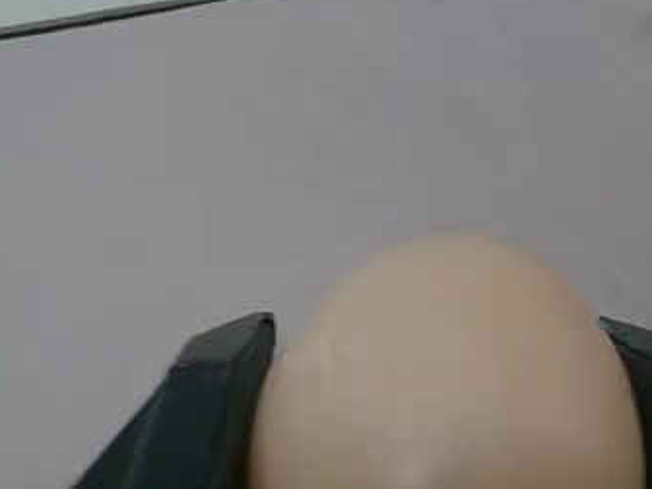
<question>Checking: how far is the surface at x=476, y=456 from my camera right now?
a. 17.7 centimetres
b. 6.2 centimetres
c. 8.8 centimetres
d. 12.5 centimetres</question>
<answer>b. 6.2 centimetres</answer>
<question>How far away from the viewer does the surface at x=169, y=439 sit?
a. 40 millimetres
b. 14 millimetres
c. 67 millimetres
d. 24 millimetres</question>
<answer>c. 67 millimetres</answer>
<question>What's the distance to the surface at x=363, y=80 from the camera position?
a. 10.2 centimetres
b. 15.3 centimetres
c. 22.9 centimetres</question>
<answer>b. 15.3 centimetres</answer>
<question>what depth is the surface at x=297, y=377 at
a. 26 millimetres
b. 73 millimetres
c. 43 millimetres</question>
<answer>b. 73 millimetres</answer>
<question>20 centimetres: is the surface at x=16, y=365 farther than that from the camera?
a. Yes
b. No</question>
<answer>b. No</answer>
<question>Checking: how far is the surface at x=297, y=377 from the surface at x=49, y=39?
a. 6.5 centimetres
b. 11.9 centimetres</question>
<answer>b. 11.9 centimetres</answer>
